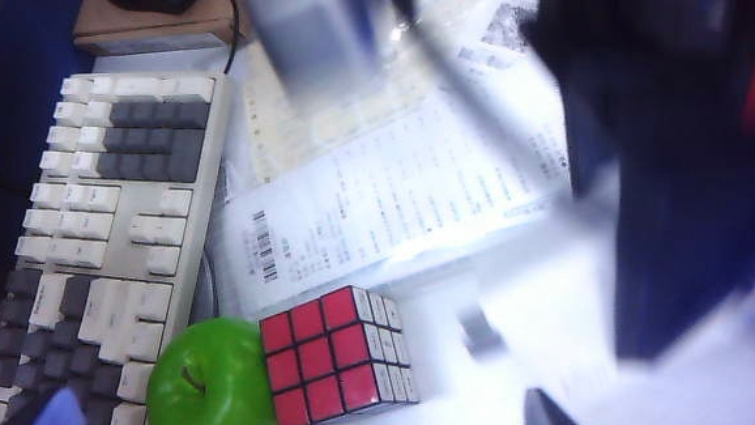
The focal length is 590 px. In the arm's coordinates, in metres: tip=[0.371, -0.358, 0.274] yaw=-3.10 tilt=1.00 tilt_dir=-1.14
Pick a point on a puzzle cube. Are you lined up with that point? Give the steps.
Puzzle cube: at (335, 349)
Going straight down, the gripper lands at: (580, 409)
Offset right in the picture: about -0.101 m
Offset up in the picture: about 0.023 m
Picture right, in the arm's axes = (cos(yaw), sin(yaw)) = (cos(-3.10), sin(-3.10)) = (-0.999, -0.042)
Picture up, in the arm's axes = (-sin(yaw), cos(yaw)) = (0.042, -0.999)
Move = offset right * picture right + offset up * picture up = -0.101 * (-0.999, -0.042) + 0.023 * (0.042, -0.999) = (0.102, -0.019) m
New position = tip + move = (0.371, -0.358) + (0.102, -0.019) = (0.473, -0.377) m
Distance to move = sqrt(0.102^2 + (-0.019)^2) = 0.104 m
Lined up (within 0.02 m)? 0.104 >= 0.02, so no
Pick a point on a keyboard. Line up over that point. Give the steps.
Keyboard: at (99, 287)
Going straight down, the gripper lands at: (580, 409)
Offset right in the picture: about -0.280 m
Offset up in the picture: about 0.066 m
Picture right, in the arm's axes = (cos(yaw), sin(yaw)) = (cos(-3.10), sin(-3.10)) = (-0.999, -0.042)
Picture up, in the arm's axes = (-sin(yaw), cos(yaw)) = (0.042, -0.999)
Move = offset right * picture right + offset up * picture up = -0.280 * (-0.999, -0.042) + 0.066 * (0.042, -0.999) = (0.282, -0.054) m
New position = tip + move = (0.371, -0.358) + (0.282, -0.054) = (0.653, -0.412) m
Distance to move = sqrt(0.282^2 + (-0.054)^2) = 0.287 m
Lined up before moving (within 0.02 m)? 0.287 >= 0.02, so no
